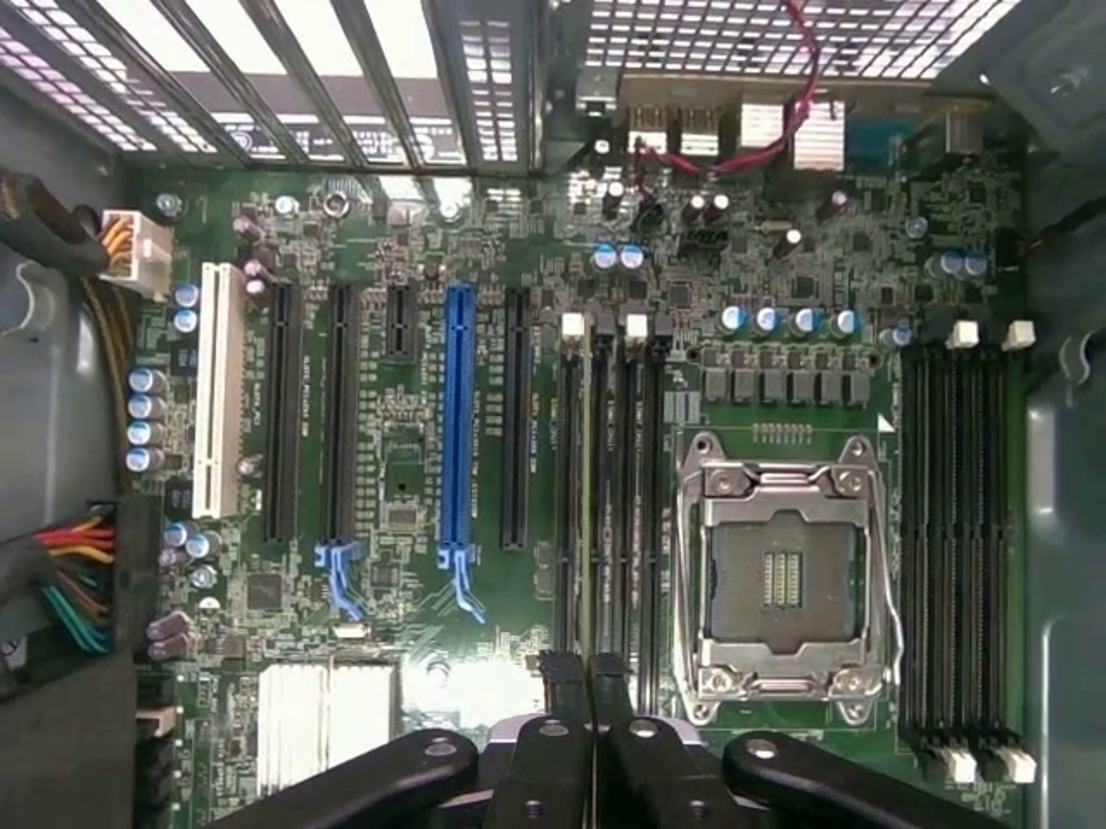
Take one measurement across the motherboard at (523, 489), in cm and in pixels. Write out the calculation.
Actual size ≈ 31.5 cm
Edge pixels: (147, 491), (1018, 487)
Size in pixels = √((1018 − 147)² + (491 − 487)²) = 871 px
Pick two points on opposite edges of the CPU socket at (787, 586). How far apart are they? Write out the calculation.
Actual size ≈ 8.4 cm
Edge pixels: (787, 461), (787, 698)
Size in pixels = 698 − 461 = 237 px
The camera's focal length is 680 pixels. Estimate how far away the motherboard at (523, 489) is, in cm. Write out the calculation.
Distance from the camera = focal length × actual size / size in pixels = 680 × 31.5 / 871 = 24.6 cm
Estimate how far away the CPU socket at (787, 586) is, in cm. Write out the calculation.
Distance from the camera = focal length × actual size / size in pixels = 680 × 8.4 / 237 = 24.1 cm
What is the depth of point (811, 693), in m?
0.239
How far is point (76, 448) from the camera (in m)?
0.222
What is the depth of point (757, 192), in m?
0.250
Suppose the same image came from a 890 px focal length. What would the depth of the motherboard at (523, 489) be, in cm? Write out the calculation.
Distance from the camera = focal length × actual size / size in pixels = 890 × 31.5 / 871 = 32.2 cm
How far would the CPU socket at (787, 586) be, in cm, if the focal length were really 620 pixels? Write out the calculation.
Distance from the camera = focal length × actual size / size in pixels = 620 × 8.4 / 237 = 22.0 cm
